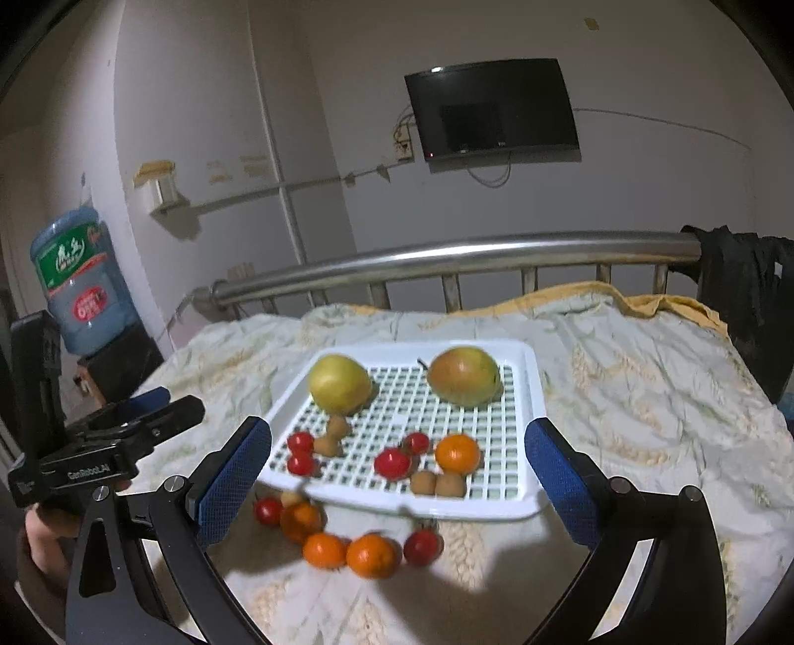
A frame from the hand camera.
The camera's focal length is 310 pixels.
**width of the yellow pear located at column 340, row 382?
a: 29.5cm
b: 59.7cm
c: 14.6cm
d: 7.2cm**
d

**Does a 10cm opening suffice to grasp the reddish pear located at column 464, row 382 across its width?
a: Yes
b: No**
a

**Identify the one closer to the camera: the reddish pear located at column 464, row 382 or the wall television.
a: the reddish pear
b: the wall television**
a

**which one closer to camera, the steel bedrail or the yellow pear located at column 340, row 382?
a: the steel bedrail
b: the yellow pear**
b

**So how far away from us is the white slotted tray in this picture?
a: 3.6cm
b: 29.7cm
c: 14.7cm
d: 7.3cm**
b

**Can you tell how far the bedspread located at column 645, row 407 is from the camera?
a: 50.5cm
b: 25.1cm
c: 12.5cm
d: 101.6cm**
b

